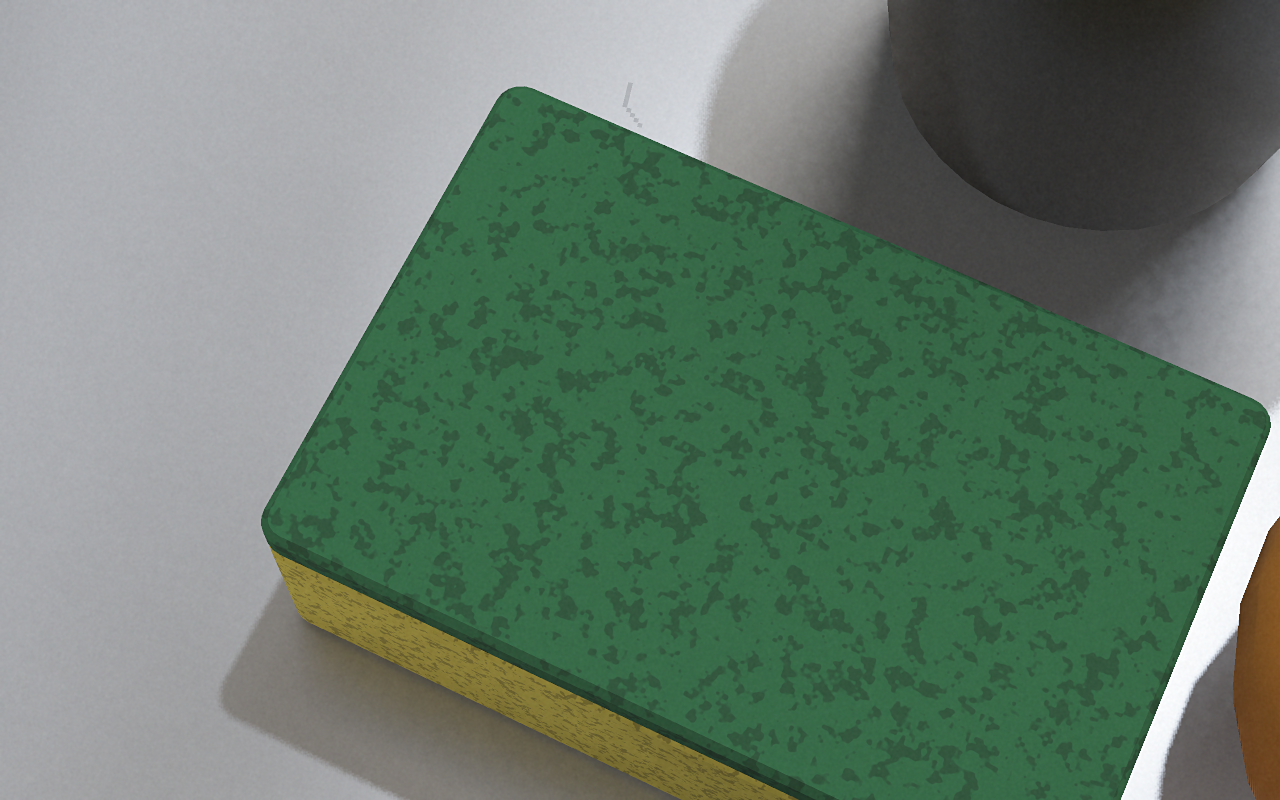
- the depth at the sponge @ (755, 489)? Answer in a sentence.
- From where the picture was taken, the sponge @ (755, 489) is about 296mm away.
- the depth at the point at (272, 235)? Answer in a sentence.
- From where the picture was taken, the point at (272, 235) is about 350mm away.
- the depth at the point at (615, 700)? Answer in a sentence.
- From where the picture was taken, the point at (615, 700) is about 287mm away.
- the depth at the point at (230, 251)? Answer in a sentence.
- From where the picture was taken, the point at (230, 251) is about 349mm away.
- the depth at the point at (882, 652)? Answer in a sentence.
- From where the picture was taken, the point at (882, 652) is about 289mm away.
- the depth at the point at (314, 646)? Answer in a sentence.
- From where the picture was taken, the point at (314, 646) is about 327mm away.
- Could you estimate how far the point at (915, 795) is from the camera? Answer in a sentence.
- The estimated depth of the point at (915, 795) from the camera is 282mm.
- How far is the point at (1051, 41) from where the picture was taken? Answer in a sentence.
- The camera is separated from the point at (1051, 41) by 292mm.
